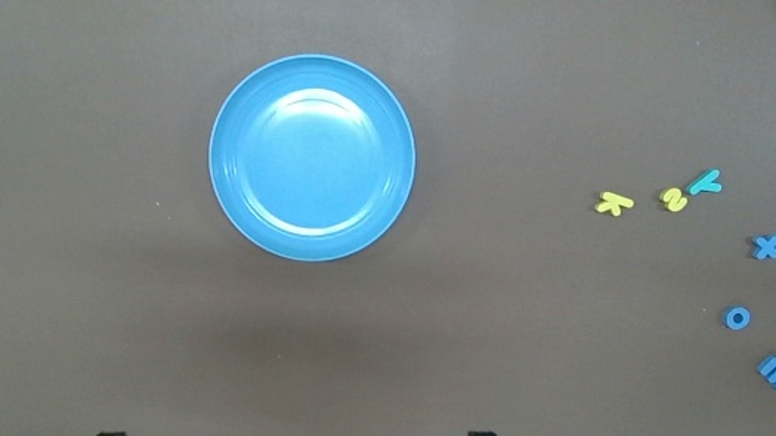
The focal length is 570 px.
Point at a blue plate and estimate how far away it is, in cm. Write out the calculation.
Pixel: (312, 154)
Edge pixels: (311, 55), (311, 260)
Size in pixels = 260 - 55 = 205 px
Real size ≈ 19.7 cm
Distance from the camera = focal length * real size / size in pixels = 570 * 19.7 / 205 = 54.8 cm
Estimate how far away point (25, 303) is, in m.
0.593
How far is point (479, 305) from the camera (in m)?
0.601
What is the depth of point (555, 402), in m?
0.623
